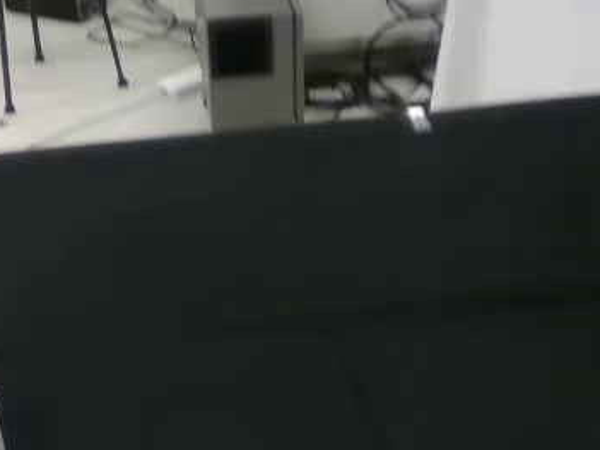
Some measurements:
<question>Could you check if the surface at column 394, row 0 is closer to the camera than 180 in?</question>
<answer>yep</answer>
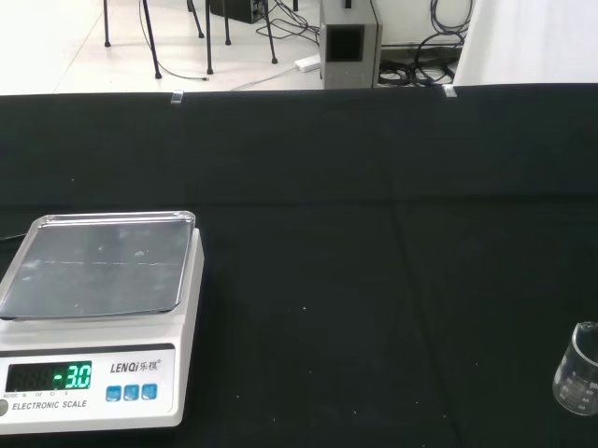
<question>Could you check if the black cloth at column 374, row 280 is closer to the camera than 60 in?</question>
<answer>yep</answer>
